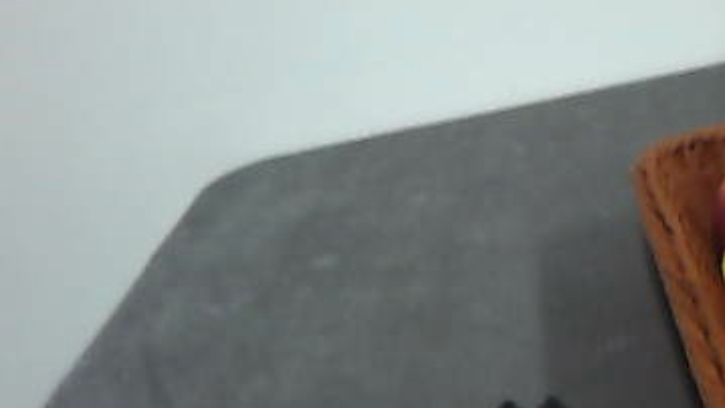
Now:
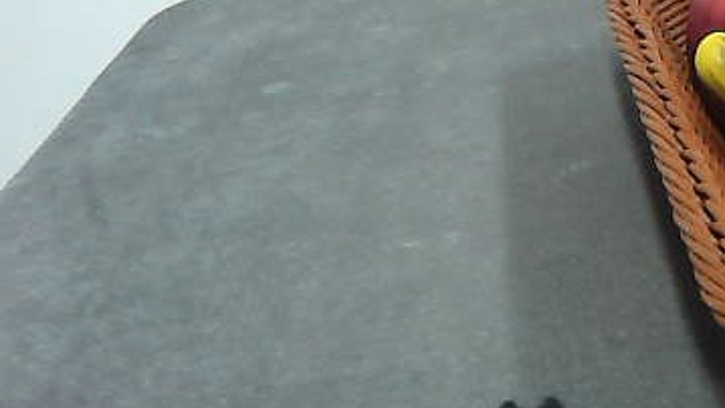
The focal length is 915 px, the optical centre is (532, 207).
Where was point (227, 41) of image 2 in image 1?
[276, 211]
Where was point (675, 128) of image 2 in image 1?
[705, 331]
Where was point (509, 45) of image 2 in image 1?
[543, 215]
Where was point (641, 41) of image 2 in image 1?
[669, 235]
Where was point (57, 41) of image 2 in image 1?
[115, 209]
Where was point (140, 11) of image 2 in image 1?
[193, 179]
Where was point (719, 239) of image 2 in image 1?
out of view
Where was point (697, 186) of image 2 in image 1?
out of view
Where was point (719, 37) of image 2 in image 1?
out of view
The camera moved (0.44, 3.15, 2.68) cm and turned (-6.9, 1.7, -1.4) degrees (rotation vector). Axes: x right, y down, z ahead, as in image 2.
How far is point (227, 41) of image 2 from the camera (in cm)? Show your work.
In image 1: (276, 211)
Lens distortion: small
Without the rotation = (276, 211) rotated by (6.9, -1.7, 1.4) degrees = (246, 93)
Disparity in y = 93 - 41 = 52 px
Pixels from centre = 93 - 207 = -114 px
Depth = (focal length * move down - pixels from centre * move ahead) / disparity = (915 * 3.15 - (-114) * 2.68) / 52 = (2882.25 - (-305.52)) / 52 = 3187.77 / 52 = 61.3 cm
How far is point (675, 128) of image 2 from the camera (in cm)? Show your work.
In image 1: (705, 331)
Lens distortion: small
Without the rotation = (705, 331) rotated by (6.9, -1.7, 1.4) degrees = (674, 224)
Disparity in y = 224 - 128 = 96 px
Pixels from centre = 224 - 207 = 17 px
Depth = (focal length * move down - pixels from centre * move ahead) / disparity = (915 * 3.15 - 17 * 2.68) / 96 = (2882.25 - 45.56) / 96 = 2836.69 / 96 = 29.5 cm
